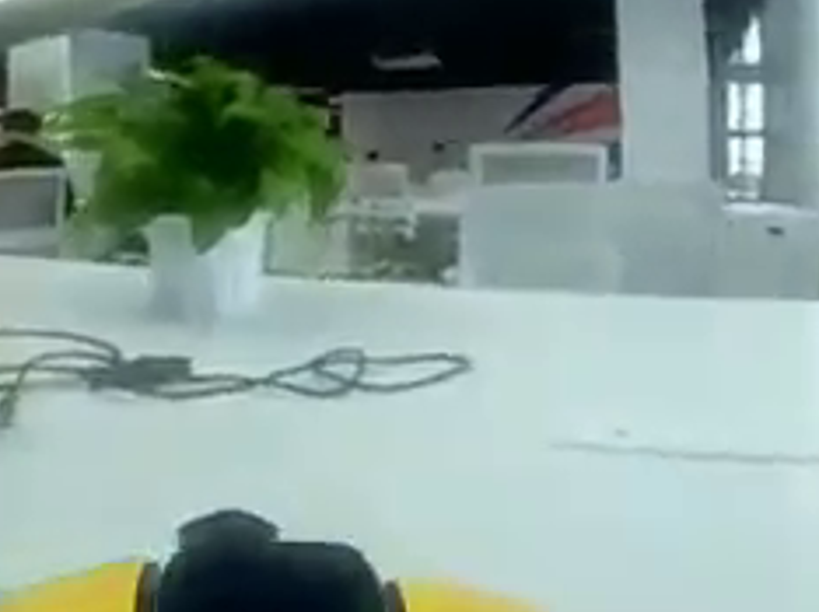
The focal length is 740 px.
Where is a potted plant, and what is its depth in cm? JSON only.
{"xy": [204, 148], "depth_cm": 83.6}
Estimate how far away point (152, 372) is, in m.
0.629
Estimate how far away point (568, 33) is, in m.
4.998
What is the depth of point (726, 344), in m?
0.712
